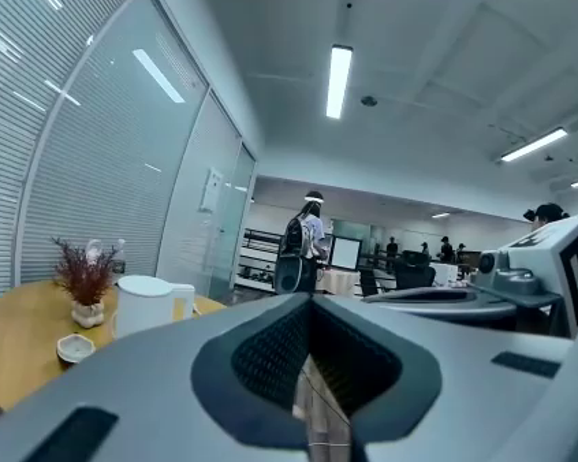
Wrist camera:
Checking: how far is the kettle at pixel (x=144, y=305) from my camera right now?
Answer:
about 1.4 ft
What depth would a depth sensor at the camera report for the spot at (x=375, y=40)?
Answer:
about 5.8 ft
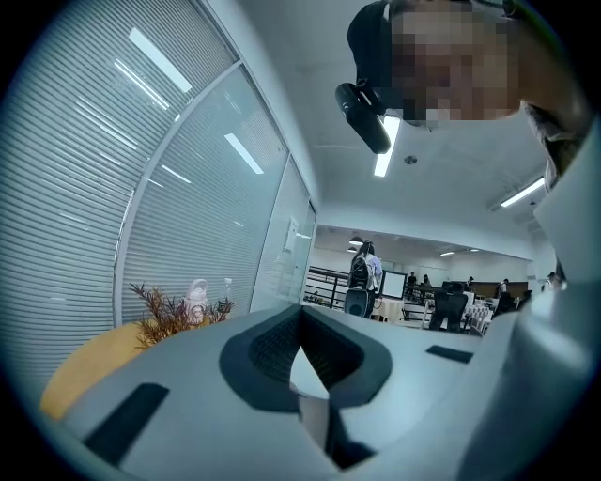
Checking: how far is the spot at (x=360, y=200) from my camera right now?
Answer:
about 11.1 ft
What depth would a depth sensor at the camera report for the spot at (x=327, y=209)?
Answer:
about 11.6 ft
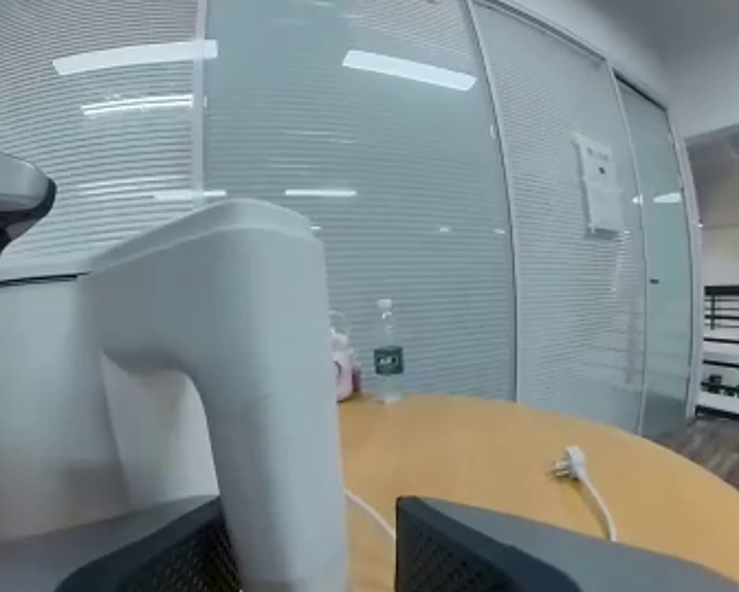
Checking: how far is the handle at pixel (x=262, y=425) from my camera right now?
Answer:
about 0.2 ft
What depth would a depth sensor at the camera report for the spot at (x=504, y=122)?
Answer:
about 4.1 ft
